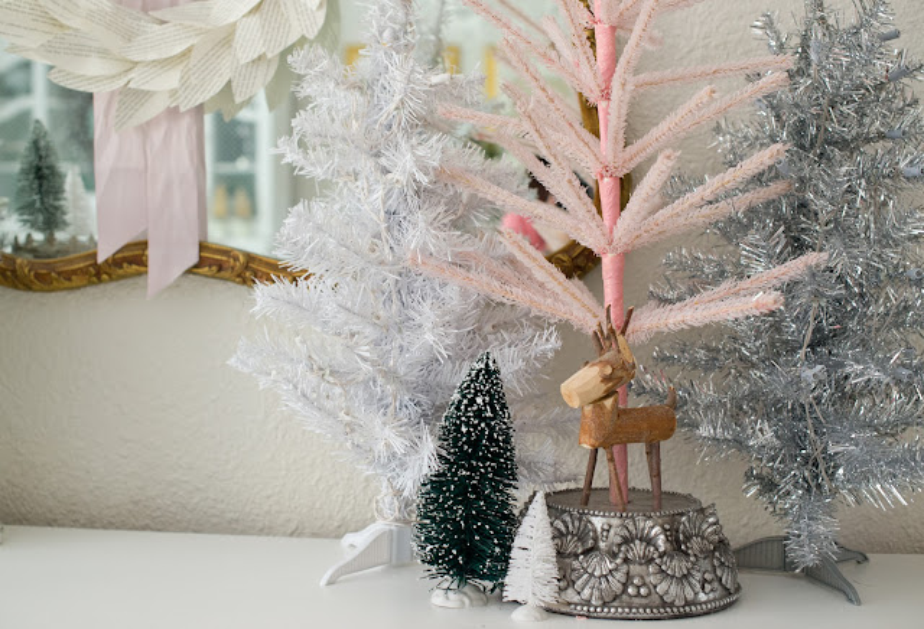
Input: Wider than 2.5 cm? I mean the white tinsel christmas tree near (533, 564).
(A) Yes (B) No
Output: A
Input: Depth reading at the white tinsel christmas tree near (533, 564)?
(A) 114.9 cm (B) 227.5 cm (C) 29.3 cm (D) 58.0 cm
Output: A
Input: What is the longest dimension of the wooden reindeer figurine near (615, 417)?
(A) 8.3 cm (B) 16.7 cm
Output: B
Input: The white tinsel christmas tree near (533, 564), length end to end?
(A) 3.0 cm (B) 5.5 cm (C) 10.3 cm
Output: C
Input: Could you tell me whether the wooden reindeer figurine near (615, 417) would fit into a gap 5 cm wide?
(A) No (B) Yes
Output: A
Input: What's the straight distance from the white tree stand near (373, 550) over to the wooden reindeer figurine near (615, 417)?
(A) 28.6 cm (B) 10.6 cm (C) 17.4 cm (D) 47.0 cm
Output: A
